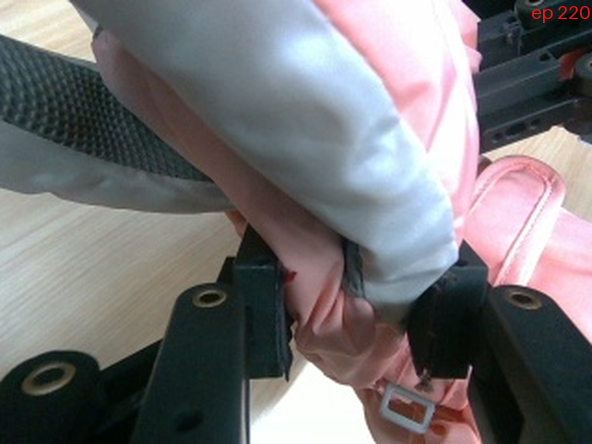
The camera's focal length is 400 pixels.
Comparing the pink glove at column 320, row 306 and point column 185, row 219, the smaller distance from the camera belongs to the pink glove at column 320, row 306.
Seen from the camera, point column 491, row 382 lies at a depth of 7.3 cm.
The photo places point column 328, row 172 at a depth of 6.3 cm.
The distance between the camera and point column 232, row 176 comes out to 8.1 cm.
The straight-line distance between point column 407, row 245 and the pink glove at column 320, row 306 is 2.4 cm.
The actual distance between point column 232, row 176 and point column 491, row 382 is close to 6.3 cm.
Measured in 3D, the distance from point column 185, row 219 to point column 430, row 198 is 19.0 cm.
